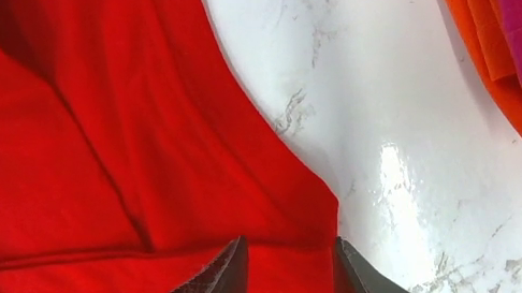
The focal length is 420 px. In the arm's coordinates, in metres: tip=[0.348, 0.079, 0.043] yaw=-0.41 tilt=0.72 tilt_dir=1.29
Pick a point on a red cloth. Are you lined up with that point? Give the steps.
Red cloth: pixel (116, 155)
Spot straight below the gripper: (297, 232)
Offset right in the image ≈ -0.076 m
Offset up in the image ≈ 0.032 m
Image right, in the arm's axes = (cos(yaw), sin(yaw)) = (cos(-0.41), sin(-0.41)) = (0.917, -0.399)
Image up, in the arm's axes = (-sin(yaw), cos(yaw)) = (0.399, 0.917)
Move = offset right · image right + offset up · image up = -0.076 · (0.917, -0.399) + 0.032 · (0.399, 0.917) = (-0.057, 0.060) m
New position = tip + move = (0.348, 0.079) + (-0.057, 0.060) = (0.291, 0.139) m
Length of the move = √((-0.057)² + 0.060²) = 0.083 m
Lined up (within 0.02 m)? 0.083 ≥ 0.02, so no
